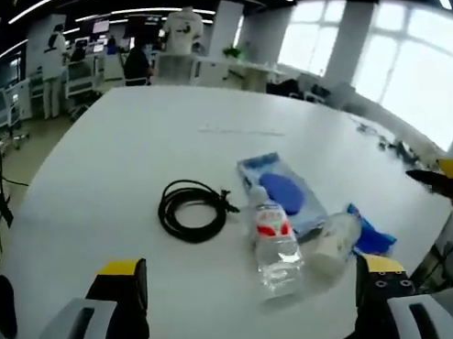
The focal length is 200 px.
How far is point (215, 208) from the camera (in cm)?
32.2
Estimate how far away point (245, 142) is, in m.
0.540
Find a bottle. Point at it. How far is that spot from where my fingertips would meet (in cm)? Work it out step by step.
Where the fingertips would meet: at (242, 252), depth ≈ 12.4 cm
Bottle: at (280, 262), depth ≈ 22.0 cm
Forward = object depth - fingertip depth = 22.0 - 12.4 = 9.6 cm
Right of the fingertips ≈ 4.4 cm
Down from the fingertips ≈ 5.3 cm
Straight-line distance = sqrt(forward^2 + right^2 + down^2) = sqrt(9.6^2 + 4.4^2 + 5.3^2) = 11.8 cm
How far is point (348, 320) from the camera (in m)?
0.195
